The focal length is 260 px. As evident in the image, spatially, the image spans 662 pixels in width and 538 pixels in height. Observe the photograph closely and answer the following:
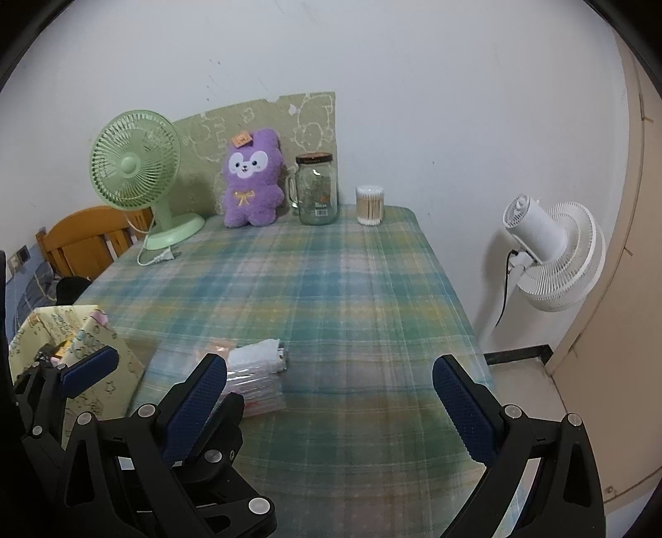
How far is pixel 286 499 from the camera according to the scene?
5.29 inches

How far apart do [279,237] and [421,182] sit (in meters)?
0.362

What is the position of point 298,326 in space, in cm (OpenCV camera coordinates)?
(-3.4, 4.7, 28.4)

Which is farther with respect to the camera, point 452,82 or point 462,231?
point 462,231

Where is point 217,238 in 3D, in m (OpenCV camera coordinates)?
(-0.234, -0.097, 0.495)

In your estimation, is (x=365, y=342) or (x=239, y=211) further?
(x=239, y=211)

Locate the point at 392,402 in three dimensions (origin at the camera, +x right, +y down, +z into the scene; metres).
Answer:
(0.055, 0.102, 0.199)

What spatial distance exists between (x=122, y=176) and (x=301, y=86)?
422 mm

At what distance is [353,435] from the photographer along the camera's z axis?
0.178 metres

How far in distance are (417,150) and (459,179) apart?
5.20 inches

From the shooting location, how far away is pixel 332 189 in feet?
1.579

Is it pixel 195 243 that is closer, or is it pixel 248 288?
pixel 248 288

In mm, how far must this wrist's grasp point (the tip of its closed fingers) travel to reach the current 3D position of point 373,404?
104

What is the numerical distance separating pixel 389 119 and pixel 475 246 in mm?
419

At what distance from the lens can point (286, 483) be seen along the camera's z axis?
0.146 m

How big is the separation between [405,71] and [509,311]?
862 millimetres

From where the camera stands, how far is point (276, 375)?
20.9 cm

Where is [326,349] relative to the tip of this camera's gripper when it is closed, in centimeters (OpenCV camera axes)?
(-0.4, 3.0, 12.5)

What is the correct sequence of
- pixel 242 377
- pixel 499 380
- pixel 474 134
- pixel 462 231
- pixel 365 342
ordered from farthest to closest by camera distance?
pixel 499 380
pixel 462 231
pixel 474 134
pixel 365 342
pixel 242 377

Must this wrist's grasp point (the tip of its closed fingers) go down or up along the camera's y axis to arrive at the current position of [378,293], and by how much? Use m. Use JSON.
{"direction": "up", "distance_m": 0.025}

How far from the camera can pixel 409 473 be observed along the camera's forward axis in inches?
5.75

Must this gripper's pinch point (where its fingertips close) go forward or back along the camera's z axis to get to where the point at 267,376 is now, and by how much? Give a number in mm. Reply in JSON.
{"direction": "forward", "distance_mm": 79}

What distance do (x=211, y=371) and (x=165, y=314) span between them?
280mm

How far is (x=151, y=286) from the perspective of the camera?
0.367 meters

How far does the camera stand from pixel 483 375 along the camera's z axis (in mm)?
207

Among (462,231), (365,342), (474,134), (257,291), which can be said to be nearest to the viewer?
(365,342)

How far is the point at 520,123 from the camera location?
0.415m
